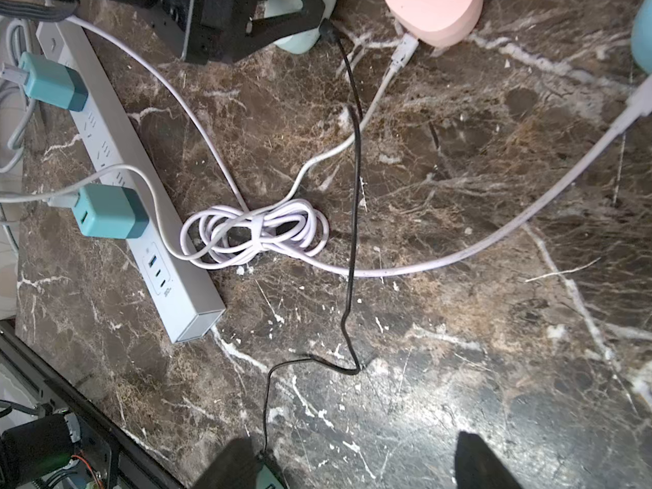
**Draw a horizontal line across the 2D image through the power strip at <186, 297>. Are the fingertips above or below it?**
Below.

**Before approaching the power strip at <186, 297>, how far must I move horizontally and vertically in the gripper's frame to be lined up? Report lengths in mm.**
142 millimeters left / 69 millimeters down.

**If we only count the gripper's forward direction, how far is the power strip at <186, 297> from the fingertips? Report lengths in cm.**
18.1 centimeters.

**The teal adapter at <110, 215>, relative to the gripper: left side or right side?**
Left.

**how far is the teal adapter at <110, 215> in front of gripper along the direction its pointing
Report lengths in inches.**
8.1 inches.

